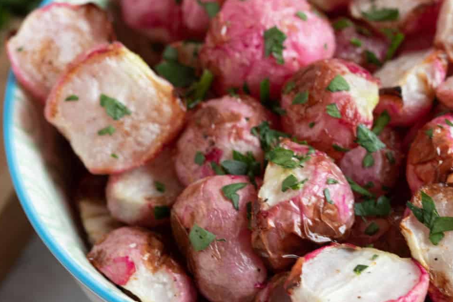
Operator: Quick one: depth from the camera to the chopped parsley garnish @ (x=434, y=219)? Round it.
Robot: 0.32 metres
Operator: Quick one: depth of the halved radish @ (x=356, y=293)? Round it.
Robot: 0.31 metres
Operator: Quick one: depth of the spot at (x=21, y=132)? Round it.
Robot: 0.36 metres
